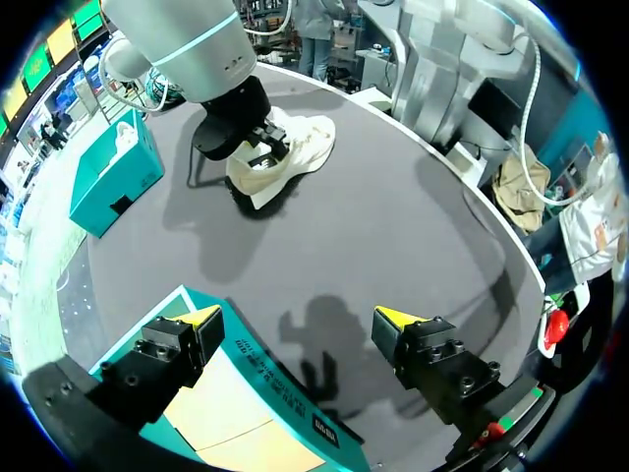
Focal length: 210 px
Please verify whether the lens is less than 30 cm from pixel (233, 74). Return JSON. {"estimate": true}
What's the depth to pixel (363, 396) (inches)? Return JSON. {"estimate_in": 10.3}
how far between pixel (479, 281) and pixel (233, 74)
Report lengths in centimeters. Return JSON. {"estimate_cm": 54.9}
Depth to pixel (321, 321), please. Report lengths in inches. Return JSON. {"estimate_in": 12.6}
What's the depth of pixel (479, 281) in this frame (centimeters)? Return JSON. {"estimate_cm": 33.2}
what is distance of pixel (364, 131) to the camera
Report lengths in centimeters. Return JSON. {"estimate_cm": 50.6}
